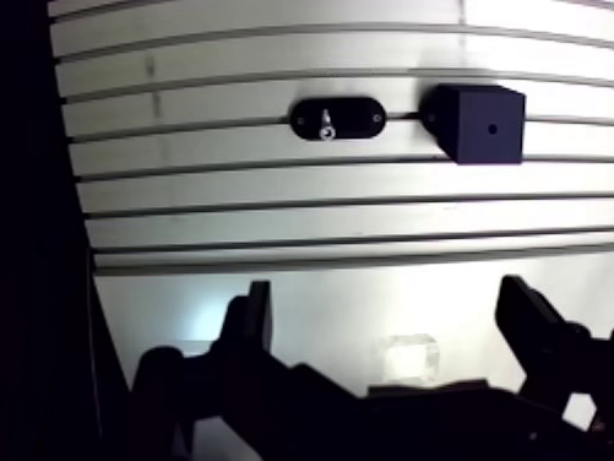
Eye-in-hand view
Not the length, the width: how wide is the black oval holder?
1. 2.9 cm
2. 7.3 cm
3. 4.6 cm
3
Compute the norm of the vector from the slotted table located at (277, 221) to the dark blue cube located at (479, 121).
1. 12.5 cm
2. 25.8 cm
2
